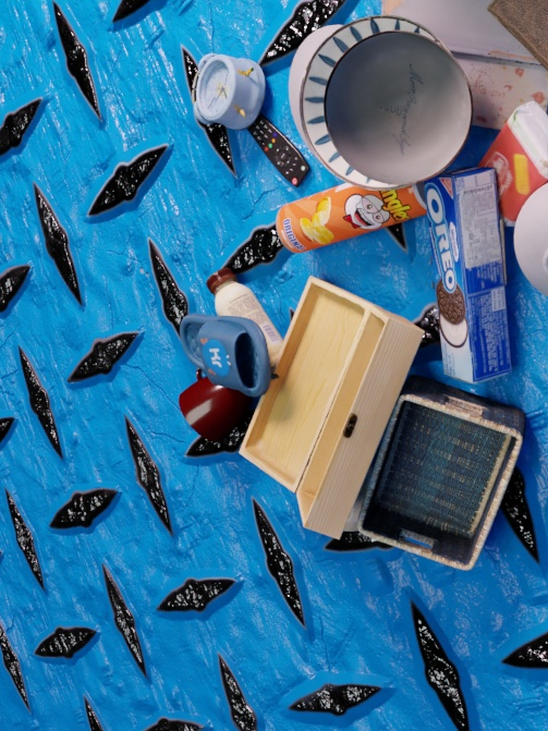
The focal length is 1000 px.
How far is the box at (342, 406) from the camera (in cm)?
117.9
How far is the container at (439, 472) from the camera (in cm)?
113.2
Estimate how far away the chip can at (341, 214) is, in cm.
117.1
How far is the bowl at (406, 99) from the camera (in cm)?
101.1
